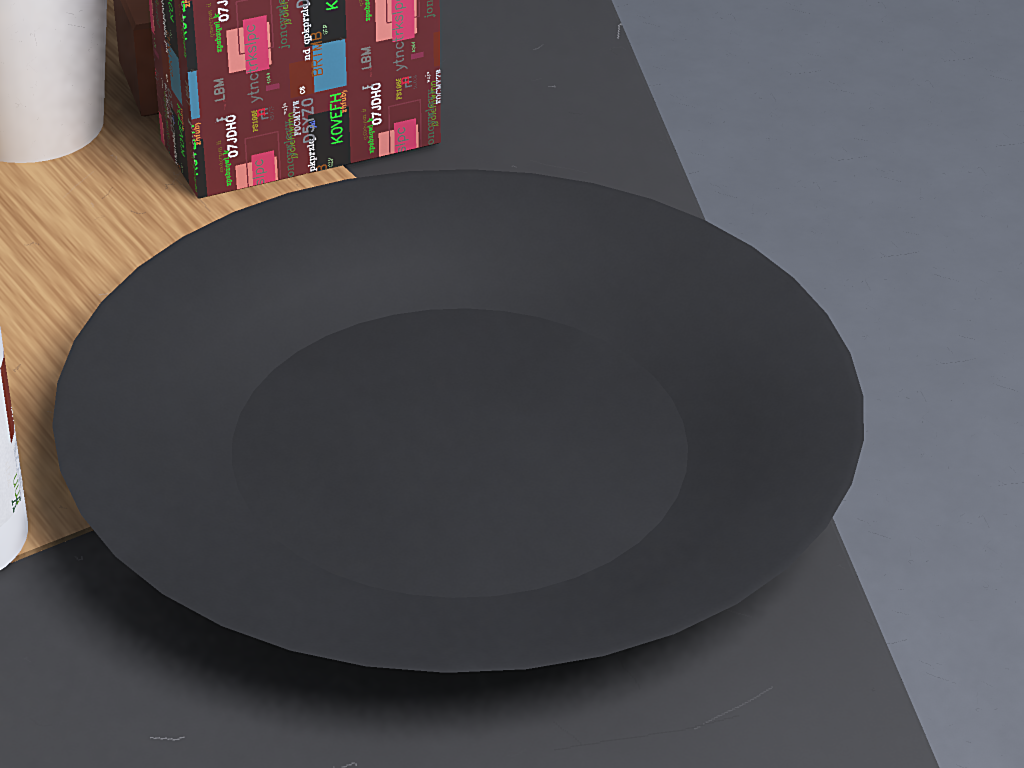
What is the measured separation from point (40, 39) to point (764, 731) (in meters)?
0.363

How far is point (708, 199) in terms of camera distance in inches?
98.96

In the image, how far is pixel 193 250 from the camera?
31.87 inches

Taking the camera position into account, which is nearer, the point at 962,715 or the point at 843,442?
the point at 843,442

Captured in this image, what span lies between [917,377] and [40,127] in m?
1.504

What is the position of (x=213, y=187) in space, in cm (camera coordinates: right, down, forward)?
(-10.5, -6.9, 87.4)

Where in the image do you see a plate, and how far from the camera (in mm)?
(458, 420), 772 mm

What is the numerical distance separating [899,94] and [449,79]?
5.903ft

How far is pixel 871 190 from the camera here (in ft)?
8.300

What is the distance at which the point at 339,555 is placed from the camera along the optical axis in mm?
722

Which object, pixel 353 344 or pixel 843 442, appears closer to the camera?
pixel 843 442

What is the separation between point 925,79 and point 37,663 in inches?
83.92

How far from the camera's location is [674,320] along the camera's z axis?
0.804 m

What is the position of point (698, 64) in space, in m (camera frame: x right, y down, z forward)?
(0.204, -0.349, 2.724)

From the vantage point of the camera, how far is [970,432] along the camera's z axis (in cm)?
222.2

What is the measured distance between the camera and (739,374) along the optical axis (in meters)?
0.780

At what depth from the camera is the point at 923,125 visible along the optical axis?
2629mm

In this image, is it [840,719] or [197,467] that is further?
[197,467]
